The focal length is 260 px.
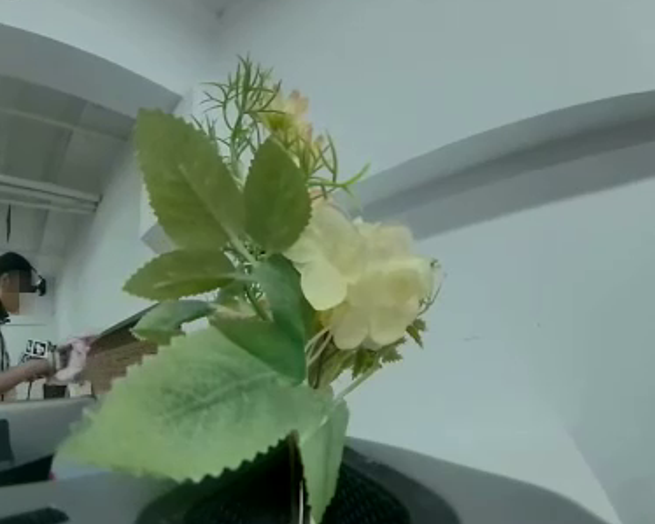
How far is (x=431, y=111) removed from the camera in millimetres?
674

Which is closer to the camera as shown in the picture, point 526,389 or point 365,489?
point 365,489

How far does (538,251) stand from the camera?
62.9 cm

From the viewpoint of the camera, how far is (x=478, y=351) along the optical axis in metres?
0.65

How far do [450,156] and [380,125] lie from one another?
8.36 inches

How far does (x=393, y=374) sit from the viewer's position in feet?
2.40

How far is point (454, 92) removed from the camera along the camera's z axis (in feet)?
2.13

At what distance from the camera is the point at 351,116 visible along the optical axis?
785 mm

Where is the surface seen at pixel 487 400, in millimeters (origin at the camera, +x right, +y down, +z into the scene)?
(444, 356, 600)

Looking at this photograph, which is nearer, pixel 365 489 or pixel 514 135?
pixel 365 489

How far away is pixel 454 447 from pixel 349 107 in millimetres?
1053

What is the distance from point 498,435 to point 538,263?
474mm

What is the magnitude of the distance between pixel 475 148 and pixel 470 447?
816 millimetres

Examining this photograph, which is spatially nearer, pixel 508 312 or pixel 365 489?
pixel 365 489

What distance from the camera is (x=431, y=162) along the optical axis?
696mm

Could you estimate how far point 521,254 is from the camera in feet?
2.13

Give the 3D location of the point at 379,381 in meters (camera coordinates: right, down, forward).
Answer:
(0.162, 0.356, 0.742)
